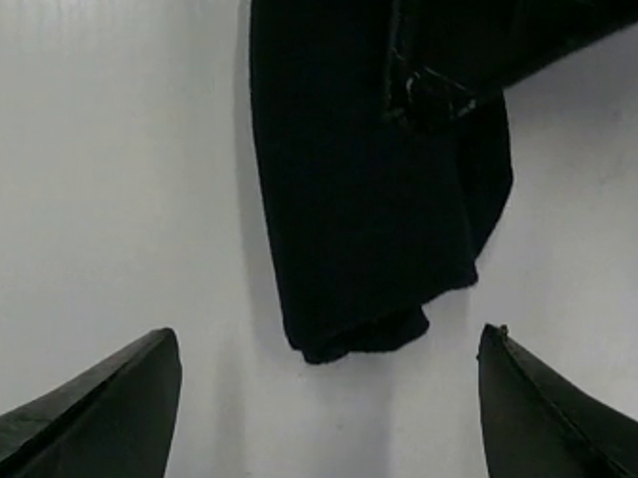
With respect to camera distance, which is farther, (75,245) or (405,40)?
(75,245)

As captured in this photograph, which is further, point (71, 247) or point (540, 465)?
point (71, 247)

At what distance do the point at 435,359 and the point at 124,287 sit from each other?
0.086m

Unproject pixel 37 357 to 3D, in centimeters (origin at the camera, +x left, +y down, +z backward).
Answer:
(7.2, 3.1, -19.4)

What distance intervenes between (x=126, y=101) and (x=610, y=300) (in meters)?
0.142

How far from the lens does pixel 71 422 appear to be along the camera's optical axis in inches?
3.85

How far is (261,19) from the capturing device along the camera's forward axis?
0.555 feet

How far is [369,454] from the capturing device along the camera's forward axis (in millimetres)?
207

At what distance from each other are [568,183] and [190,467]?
0.423ft

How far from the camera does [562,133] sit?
20.0 cm

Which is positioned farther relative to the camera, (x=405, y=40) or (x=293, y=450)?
(x=293, y=450)

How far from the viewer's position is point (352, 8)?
165mm

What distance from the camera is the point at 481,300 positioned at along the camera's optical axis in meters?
0.204

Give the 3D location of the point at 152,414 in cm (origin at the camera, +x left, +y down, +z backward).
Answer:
(2.9, 3.0, -13.0)

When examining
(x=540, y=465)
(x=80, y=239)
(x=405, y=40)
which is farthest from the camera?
(x=80, y=239)

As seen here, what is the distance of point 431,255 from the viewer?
16.7 centimetres

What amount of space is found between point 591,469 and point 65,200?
14.9 cm

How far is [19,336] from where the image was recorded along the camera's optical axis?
193 mm

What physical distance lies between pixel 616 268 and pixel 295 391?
96 mm

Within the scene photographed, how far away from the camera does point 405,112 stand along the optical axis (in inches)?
6.60

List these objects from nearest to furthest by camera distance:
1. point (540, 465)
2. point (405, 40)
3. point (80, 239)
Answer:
1. point (540, 465)
2. point (405, 40)
3. point (80, 239)

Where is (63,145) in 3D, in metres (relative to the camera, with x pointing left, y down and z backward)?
(0.063, -0.023, -0.188)

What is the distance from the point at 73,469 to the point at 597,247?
157 mm
